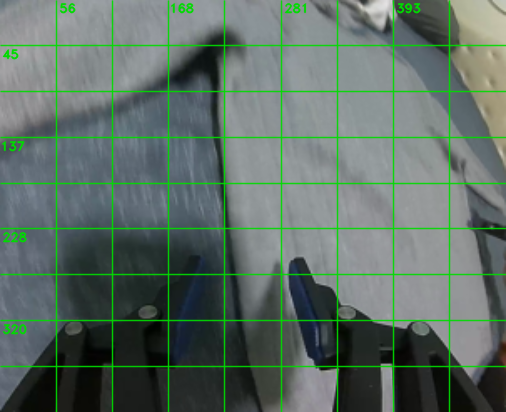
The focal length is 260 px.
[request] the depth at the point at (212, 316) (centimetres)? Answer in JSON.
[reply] {"result_cm": 12.6}
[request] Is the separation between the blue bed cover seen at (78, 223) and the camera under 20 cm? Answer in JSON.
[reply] {"result": true}
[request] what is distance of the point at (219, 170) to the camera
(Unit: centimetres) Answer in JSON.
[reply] {"result_cm": 14.8}
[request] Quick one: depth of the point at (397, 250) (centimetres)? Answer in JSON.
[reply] {"result_cm": 20.8}
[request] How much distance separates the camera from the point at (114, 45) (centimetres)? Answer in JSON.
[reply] {"result_cm": 12.0}
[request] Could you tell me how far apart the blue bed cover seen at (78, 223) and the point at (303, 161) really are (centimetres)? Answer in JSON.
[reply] {"result_cm": 14.6}
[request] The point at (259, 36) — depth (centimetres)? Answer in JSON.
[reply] {"result_cm": 19.5}
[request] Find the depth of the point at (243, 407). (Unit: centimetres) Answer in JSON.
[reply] {"result_cm": 11.6}
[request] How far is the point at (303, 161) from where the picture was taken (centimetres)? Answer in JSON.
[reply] {"result_cm": 17.7}
